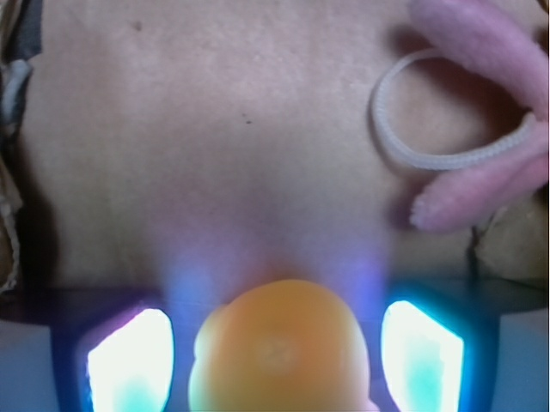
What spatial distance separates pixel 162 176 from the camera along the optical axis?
0.070 metres

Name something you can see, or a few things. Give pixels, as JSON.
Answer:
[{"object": "pink plush", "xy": [481, 51]}, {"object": "yellow duck", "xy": [277, 352]}]

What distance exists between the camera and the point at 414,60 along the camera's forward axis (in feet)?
0.209

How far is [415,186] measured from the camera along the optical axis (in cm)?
7.0

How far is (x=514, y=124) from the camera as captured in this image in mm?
65

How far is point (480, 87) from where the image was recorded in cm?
6.4

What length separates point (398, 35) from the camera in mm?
63
